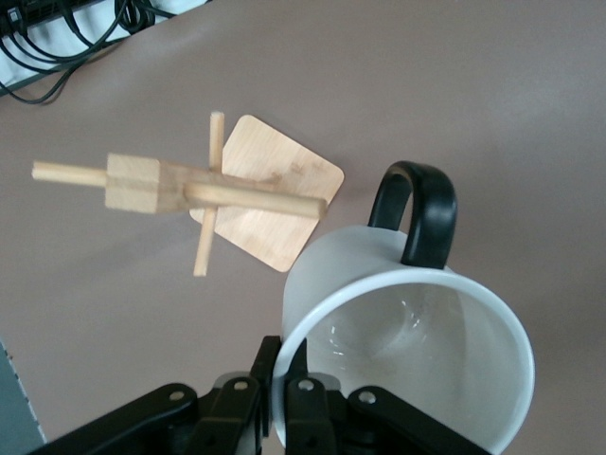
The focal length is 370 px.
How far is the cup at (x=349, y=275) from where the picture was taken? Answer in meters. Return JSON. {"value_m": 0.135}
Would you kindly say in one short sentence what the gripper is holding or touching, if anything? The gripper is holding a white mug by its rim.
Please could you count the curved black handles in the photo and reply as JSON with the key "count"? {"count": 1}
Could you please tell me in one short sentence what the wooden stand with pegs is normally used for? It is normally used for hanging mugs or cups.
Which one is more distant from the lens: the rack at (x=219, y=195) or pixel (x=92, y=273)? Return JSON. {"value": "pixel (x=92, y=273)"}
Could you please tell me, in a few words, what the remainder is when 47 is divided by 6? The remainder is 5.
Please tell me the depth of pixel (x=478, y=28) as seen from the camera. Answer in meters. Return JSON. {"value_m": 0.467}
